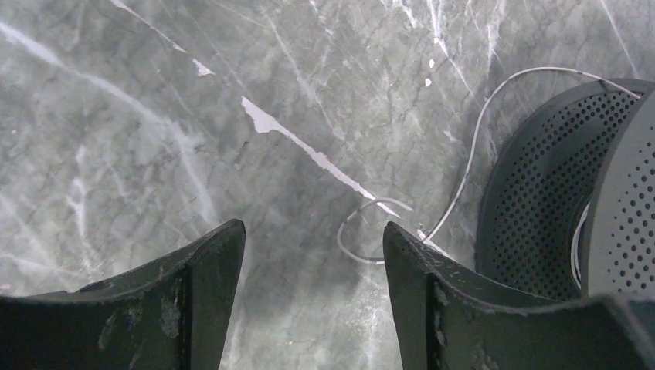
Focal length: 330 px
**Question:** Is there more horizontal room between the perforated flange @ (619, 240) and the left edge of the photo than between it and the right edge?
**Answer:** yes

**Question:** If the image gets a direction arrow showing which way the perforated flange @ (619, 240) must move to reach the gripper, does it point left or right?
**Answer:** left

